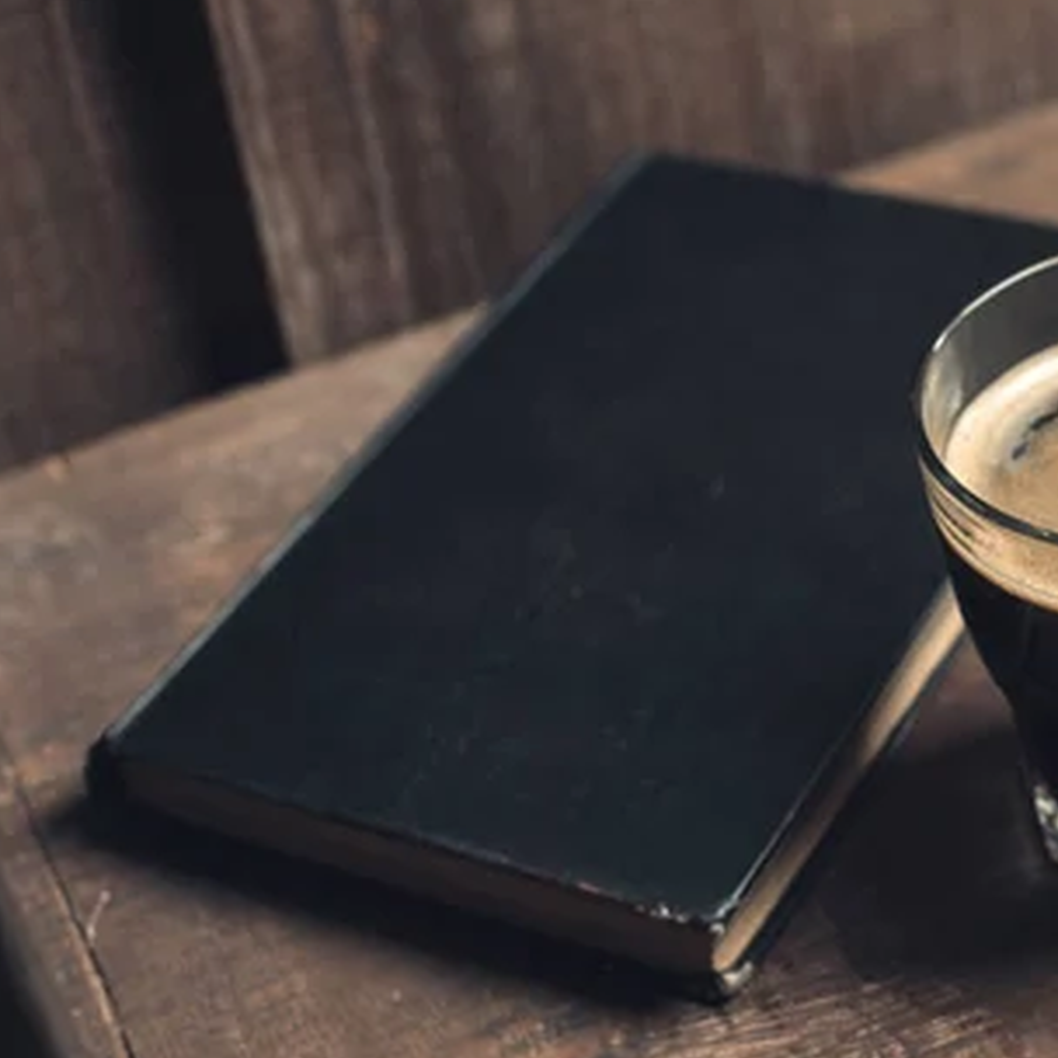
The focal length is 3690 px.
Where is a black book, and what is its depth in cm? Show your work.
Position in the image: (607, 575)
Endpoints: (328, 861), (976, 214)
Size in the image = sqrt((976 - 328)^2 + (861 - 214)^2) = 916 px
True size: about 15.7 cm
Distance from the camera = focal length * true size / size in the image = 3690 * 15.7 / 916 = 63.2 cm
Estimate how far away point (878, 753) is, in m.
0.619
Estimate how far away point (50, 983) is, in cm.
60.0
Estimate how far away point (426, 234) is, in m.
0.735
